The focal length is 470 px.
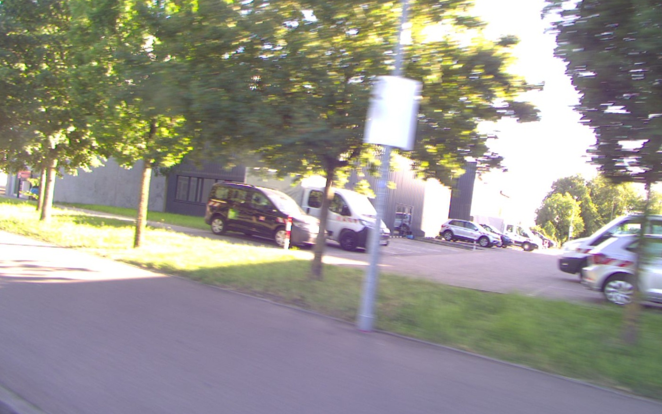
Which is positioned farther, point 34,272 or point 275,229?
point 275,229

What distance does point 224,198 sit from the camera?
55.1ft

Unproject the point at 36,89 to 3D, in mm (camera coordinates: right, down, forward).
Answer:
(-7191, -2755, 12155)

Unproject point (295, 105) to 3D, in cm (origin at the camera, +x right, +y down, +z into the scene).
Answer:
(-48, -136, 665)

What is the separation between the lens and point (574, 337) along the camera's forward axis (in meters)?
5.55

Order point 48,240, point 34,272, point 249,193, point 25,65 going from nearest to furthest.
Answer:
point 34,272 → point 48,240 → point 25,65 → point 249,193

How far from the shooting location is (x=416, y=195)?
3267cm

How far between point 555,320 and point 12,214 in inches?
619

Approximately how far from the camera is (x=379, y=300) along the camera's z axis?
23.4 feet

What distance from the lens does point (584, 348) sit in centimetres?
521

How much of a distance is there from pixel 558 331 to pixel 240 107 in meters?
5.06

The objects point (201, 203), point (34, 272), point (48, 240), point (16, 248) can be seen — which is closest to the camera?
point (34, 272)

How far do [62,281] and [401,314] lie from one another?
4992mm

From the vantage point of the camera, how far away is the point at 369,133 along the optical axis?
602 cm

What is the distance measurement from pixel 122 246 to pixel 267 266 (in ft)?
13.3

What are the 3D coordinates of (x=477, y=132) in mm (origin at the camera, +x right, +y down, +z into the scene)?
(2144, -1046, 6717)

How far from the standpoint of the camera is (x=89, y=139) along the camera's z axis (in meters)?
12.3

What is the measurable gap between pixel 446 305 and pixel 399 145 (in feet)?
8.92

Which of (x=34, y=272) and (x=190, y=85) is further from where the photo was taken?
(x=34, y=272)

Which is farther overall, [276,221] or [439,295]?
[276,221]

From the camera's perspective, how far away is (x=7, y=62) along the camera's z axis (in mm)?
11681

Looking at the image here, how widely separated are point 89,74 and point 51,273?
502 centimetres

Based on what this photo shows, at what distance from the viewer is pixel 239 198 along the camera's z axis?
17.9 m
